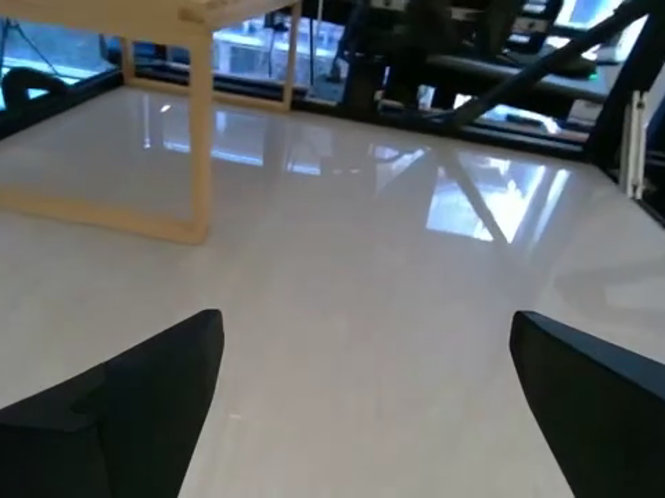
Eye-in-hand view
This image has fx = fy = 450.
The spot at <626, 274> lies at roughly 43.5 cm from the camera.
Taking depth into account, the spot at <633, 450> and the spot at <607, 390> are 0.9 cm apart.
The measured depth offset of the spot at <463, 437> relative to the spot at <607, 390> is 17.2 cm.
